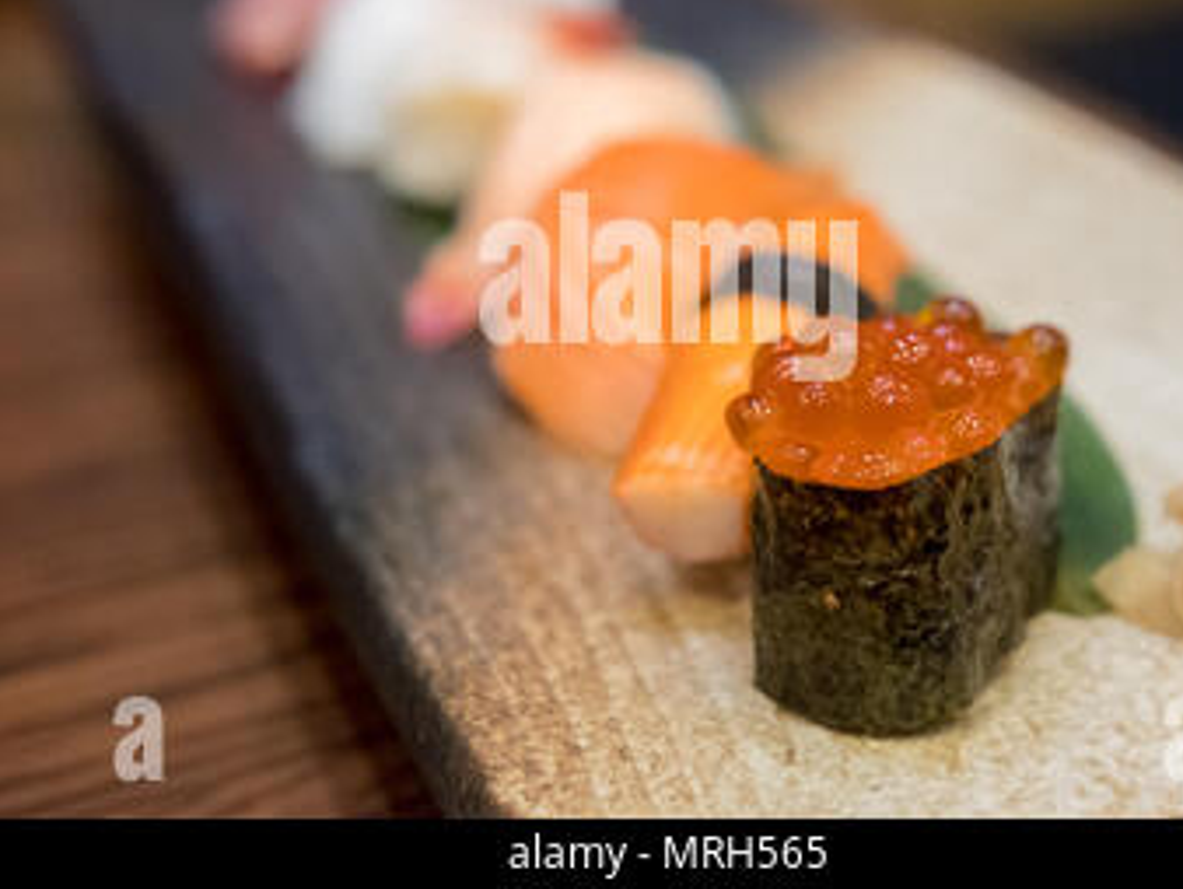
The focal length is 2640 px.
The physical width of the gunkan maki sushi comes out to 0.037 m.
The actual distance between the gunkan maki sushi @ 901,516 and the green shiso leaf @ 1079,495 is close to 0.053 m.
Of the green shiso leaf @ 1079,495 and the gunkan maki sushi, the one nearer the lens is the gunkan maki sushi.
